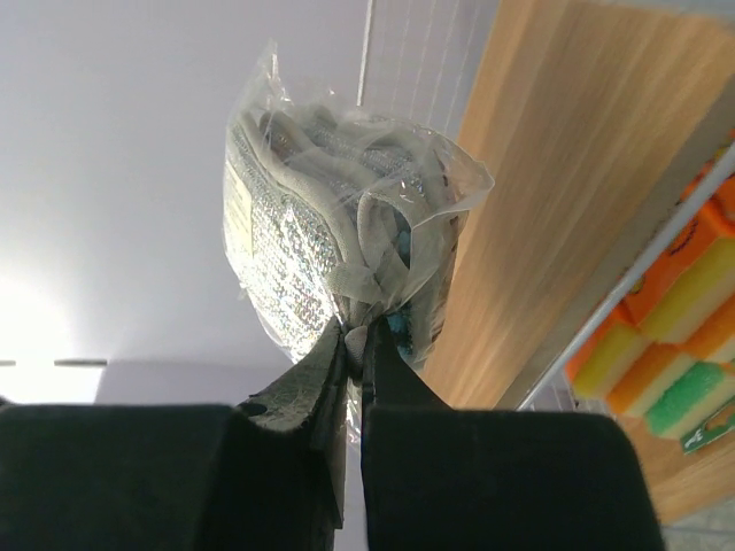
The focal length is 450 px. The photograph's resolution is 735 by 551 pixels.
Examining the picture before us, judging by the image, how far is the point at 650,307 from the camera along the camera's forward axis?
23.8 cm

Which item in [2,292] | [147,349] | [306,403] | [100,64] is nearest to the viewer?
[306,403]

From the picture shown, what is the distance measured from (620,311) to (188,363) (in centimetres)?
76.8

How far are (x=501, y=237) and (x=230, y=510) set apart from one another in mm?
184

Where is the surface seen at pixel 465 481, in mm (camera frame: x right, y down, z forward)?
(6, 14, 31)

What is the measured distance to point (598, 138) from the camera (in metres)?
0.131

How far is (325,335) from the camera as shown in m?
0.123

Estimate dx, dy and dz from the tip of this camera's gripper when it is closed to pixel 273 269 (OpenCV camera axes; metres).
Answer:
(-0.030, -0.020, 0.006)

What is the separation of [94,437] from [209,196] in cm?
50.7

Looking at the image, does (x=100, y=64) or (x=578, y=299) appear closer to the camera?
(x=578, y=299)

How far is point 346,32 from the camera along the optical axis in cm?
37.0

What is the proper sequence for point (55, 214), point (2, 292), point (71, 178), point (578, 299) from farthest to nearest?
1. point (2, 292)
2. point (55, 214)
3. point (71, 178)
4. point (578, 299)

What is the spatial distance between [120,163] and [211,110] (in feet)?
0.411

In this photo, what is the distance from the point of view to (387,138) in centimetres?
14.7

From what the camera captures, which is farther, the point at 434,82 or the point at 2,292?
the point at 2,292

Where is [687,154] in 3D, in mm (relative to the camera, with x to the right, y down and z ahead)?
(69, -27, 100)

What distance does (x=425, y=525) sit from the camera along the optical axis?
0.029 m

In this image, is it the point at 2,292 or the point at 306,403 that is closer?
the point at 306,403

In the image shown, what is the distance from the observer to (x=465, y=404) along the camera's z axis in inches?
8.93

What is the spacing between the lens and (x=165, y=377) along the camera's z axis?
81.7cm

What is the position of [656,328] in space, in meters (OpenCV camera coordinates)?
(0.149, 0.030, 0.239)

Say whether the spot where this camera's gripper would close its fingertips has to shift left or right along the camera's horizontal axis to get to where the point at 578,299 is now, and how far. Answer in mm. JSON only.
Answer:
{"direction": "right", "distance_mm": 67}

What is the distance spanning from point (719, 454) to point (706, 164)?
0.793 feet

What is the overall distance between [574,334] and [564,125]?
2.78 inches

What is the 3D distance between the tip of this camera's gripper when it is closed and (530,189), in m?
0.087

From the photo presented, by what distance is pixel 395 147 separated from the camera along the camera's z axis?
0.145 metres

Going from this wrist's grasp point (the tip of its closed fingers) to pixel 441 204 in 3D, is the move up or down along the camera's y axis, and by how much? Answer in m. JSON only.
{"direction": "up", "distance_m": 0.039}
